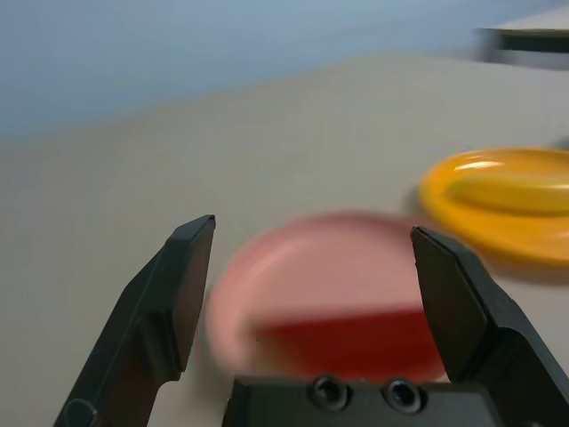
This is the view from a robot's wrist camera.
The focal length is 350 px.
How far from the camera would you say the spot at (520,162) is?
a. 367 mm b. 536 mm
a
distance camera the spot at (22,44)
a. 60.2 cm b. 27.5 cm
a
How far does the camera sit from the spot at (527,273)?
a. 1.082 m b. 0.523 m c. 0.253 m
c
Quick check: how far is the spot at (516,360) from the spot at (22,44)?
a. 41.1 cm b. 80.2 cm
b
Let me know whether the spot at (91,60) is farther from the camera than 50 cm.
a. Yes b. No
a
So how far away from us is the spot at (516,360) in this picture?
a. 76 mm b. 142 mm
a
